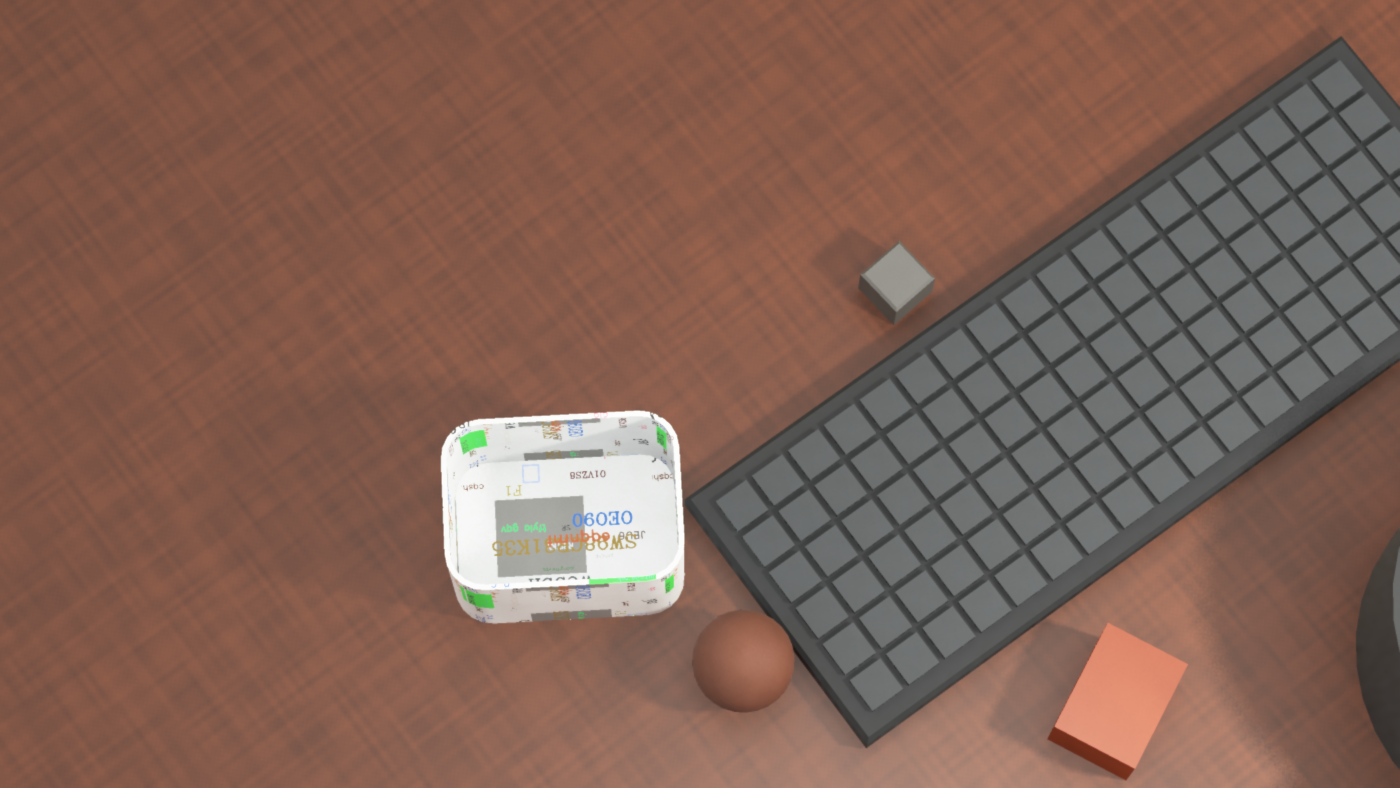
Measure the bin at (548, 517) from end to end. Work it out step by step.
Actual size ≈ 10.4 cm
Edge pixels: (444, 523), (681, 510)
Size in the image = sqrt((681 - 444)^2 + (523 - 510)^2) = 237 px
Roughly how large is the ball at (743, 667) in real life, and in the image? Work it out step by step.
Actual size ≈ 4.2 cm
Edge pixels: (743, 610), (743, 711)
Size in the image = 711 - 610 = 101 px
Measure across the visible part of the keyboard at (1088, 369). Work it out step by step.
Actual size ≈ 13.0 cm
Edge pixels: (1014, 267), (1191, 511)
Size in the image = sqrt((1191 - 1014)^2 + (511 - 267)^2) = 301 px
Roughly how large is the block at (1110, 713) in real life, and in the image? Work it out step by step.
Actual size ≈ 5.4 cm
Edge pixels: (1087, 759), (1147, 643)
Size in the image = sqrt((1147 - 1087)^2 + (759 - 643)^2) = 131 px
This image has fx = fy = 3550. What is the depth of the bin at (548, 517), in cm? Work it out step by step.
Depth = focal length * actual size / size in the image = 3550 * 10.4 / 237 = 155.8 cm
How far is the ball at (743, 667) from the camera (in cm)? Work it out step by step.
Depth = focal length * actual size / size in the image = 3550 * 4.2 / 101 = 147.6 cm
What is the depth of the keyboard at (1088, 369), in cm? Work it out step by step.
Depth = focal length * actual size / size in the image = 3550 * 13.0 / 301 = 153.3 cm
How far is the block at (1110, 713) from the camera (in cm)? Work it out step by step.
Depth = focal length * actual size / size in the image = 3550 * 5.4 / 131 = 146.3 cm
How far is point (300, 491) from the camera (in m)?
1.520
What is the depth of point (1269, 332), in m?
1.522
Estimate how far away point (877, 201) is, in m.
1.555
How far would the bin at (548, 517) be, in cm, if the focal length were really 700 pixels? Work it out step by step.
Depth = focal length * actual size / size in the image = 700 * 10.4 / 237 = 30.7 cm
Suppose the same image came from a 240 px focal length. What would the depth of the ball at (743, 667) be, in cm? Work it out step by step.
Depth = focal length * actual size / size in the image = 240 * 4.2 / 101 = 10.0 cm
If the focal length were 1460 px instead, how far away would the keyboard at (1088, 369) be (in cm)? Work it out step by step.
Depth = focal length * actual size / size in the image = 1460 * 13.0 / 301 = 63.1 cm
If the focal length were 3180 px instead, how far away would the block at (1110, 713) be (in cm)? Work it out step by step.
Depth = focal length * actual size / size in the image = 3180 * 5.4 / 131 = 131.1 cm
